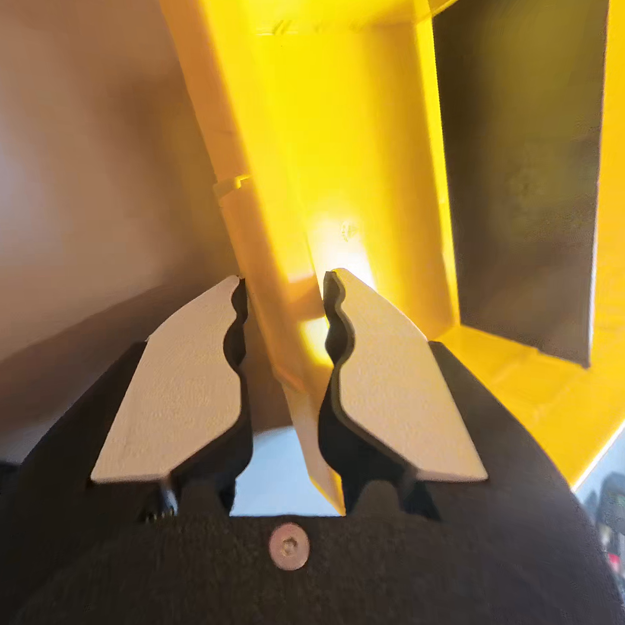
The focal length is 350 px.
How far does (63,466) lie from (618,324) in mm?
284

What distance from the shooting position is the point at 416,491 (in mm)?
65

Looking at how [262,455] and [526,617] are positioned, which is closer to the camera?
[526,617]

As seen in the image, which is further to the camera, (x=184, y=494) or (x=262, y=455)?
(x=262, y=455)

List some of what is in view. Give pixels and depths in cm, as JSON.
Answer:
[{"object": "dark divider", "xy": [525, 157], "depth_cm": 18.1}, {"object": "yellow bin", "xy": [367, 121], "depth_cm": 17.8}]

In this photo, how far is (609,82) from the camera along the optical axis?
0.249 meters

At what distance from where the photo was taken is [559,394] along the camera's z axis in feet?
0.621

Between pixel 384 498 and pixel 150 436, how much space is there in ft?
0.148

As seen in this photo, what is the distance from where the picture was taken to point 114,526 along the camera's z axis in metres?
0.054

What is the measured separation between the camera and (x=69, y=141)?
115 millimetres

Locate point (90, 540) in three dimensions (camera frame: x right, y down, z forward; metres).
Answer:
(-0.035, 0.035, 0.052)

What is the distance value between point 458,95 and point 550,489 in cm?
20.2

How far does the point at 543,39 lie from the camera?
0.158 meters

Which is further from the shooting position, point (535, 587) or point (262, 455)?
point (262, 455)

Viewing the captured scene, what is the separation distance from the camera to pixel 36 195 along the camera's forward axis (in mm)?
112

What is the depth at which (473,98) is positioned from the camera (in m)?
0.190

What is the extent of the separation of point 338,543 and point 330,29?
19.4cm

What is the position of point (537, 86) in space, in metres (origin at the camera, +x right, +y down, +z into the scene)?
(0.103, -0.105, 0.167)
